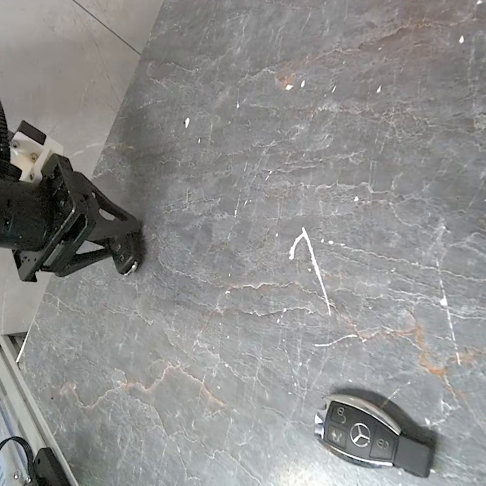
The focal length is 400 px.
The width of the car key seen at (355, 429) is 0.034m.
